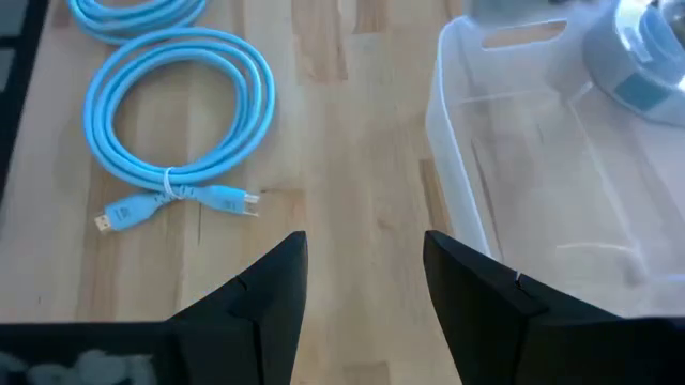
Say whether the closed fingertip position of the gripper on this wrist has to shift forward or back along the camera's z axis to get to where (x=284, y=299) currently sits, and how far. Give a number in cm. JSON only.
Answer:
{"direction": "back", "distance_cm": 3.6}

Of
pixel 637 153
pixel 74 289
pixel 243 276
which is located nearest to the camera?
pixel 243 276

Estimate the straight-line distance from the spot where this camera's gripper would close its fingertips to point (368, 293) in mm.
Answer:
140

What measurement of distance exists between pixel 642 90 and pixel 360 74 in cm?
21.7

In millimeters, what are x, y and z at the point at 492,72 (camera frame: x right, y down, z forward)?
(130, -101, 295)

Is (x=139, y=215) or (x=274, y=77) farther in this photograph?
(x=274, y=77)

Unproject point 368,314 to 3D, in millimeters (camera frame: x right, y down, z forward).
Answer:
(20, 83, 235)

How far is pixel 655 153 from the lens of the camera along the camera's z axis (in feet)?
0.881

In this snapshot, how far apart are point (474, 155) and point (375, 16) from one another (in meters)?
0.157

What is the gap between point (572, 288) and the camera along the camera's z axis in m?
0.238

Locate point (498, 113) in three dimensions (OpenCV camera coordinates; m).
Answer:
(0.128, -0.062, 0.282)

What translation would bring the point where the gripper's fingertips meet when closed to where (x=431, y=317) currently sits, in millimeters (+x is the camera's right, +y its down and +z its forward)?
(51, 66, 124)

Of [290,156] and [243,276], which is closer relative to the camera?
[243,276]

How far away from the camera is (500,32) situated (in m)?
0.310

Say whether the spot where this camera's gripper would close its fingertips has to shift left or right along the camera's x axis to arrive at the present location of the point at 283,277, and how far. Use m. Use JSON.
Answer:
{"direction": "left", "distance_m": 0.023}

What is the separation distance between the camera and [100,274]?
0.245 metres

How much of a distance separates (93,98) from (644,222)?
1.382 feet

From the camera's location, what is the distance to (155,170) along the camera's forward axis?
24.8 centimetres

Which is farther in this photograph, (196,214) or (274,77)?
(274,77)

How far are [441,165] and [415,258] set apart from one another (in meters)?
0.075

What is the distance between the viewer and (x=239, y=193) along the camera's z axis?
9.76 inches

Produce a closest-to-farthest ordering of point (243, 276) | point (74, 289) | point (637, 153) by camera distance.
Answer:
point (243, 276), point (74, 289), point (637, 153)

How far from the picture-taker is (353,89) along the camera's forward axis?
29.2 cm

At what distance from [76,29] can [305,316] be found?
0.328 meters

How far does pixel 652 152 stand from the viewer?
0.882 feet

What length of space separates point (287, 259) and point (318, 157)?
192mm

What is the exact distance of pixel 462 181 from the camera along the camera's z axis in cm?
26.4
